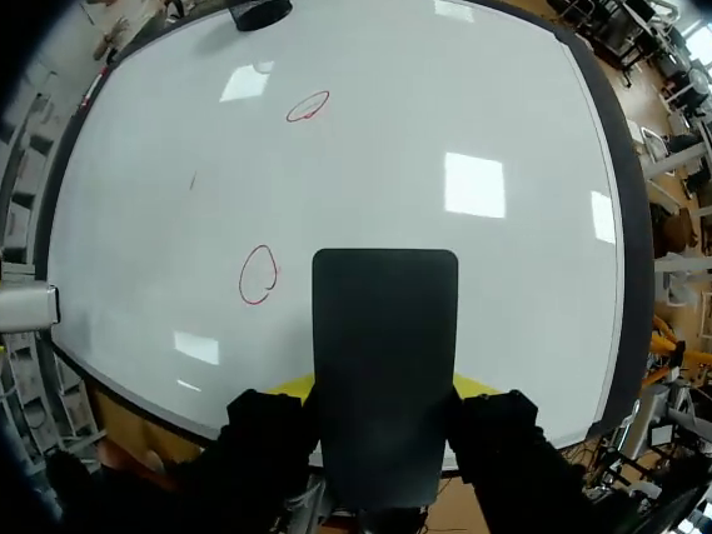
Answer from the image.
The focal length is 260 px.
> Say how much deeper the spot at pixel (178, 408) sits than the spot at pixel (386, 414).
It's 113 mm deeper.
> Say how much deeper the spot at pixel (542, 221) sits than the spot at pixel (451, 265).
It's 103 mm deeper.
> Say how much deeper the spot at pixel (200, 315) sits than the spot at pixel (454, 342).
It's 116 mm deeper.
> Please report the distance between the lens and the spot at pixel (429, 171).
Around 194 mm.
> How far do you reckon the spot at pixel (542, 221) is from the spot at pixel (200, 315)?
Straight line: 308 mm.
